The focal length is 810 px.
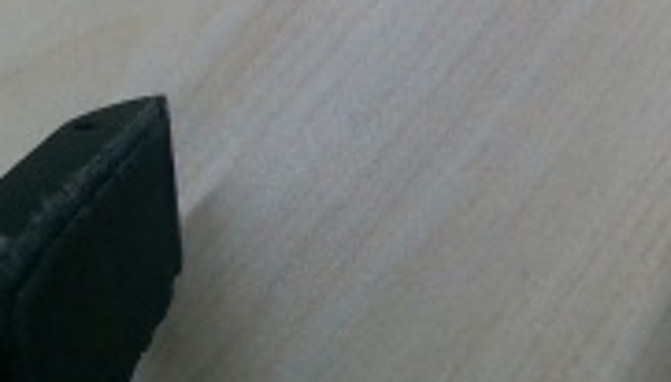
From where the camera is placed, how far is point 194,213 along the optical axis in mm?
110

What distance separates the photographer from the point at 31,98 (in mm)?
119

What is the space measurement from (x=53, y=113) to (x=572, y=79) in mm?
74

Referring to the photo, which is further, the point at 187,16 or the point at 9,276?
the point at 187,16

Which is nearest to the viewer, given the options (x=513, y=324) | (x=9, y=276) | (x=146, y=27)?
(x=9, y=276)

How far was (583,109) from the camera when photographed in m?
0.110

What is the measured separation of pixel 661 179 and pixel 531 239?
0.065 feet

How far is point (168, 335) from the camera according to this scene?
0.105 metres

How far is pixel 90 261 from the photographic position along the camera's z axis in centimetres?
7.3

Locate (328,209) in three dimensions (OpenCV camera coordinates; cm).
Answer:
(-0.1, 0.2, 10.9)

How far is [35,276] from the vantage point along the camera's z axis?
66 mm

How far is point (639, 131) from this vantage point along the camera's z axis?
10.8 centimetres

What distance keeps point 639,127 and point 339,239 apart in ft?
0.145

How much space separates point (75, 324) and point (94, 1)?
6.7 cm

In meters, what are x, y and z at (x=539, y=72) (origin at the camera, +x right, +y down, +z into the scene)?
(0.030, -0.017, 0.113)

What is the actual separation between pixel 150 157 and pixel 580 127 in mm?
59

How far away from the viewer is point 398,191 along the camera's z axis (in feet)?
0.357

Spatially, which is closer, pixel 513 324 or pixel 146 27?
pixel 513 324

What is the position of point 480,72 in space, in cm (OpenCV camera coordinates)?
(2.1, -1.7, 11.4)

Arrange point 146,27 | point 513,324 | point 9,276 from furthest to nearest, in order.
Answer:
point 146,27 > point 513,324 > point 9,276

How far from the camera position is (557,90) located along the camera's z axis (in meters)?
0.112
